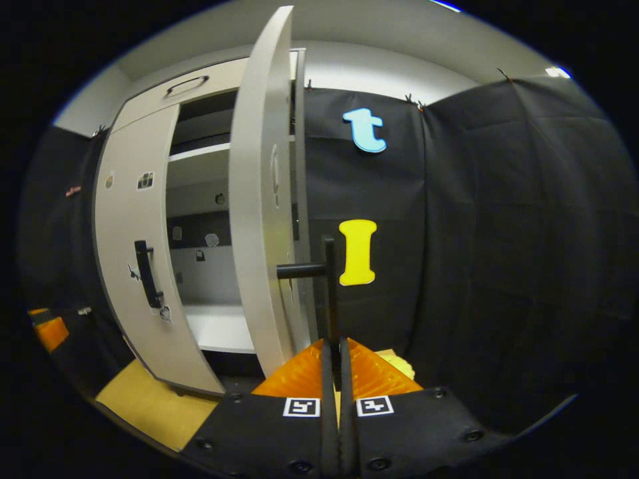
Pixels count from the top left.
- What distance is the spot at (194, 164) from the camera at (centimetres)? Round it. Reply in plain English.
- The spot at (194, 164) sits 41 centimetres from the camera.
- how far away is the spot at (352, 216) from the camera in this shot
Give it in centimetres. Round it. Reply in plain English.
- The spot at (352, 216) appears at a camera distance of 86 centimetres.
- What depth would a depth sensor at the camera report for the spot at (476, 355) (centimetres)? Round it. Reply in plain English.
- The estimated depth of the spot at (476, 355) from the camera is 60 centimetres.
- I want to know how far the spot at (178, 212) is from the spot at (476, 355). Give it in centimetres. Round it. Reply in plain English.
- The distance of the spot at (178, 212) from the spot at (476, 355) is about 133 centimetres.
